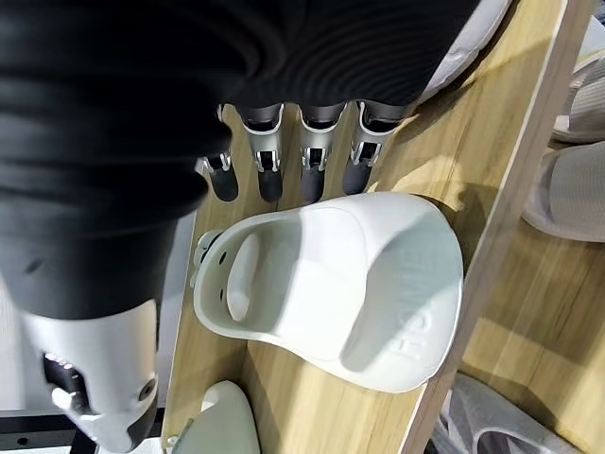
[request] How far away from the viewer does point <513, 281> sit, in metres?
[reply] 0.365
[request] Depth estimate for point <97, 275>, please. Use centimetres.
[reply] 5.2
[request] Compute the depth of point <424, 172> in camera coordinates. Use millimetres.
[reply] 152
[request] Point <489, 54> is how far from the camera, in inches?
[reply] 5.1
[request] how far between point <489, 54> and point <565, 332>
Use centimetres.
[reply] 33.0
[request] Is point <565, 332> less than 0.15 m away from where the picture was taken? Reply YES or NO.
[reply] NO
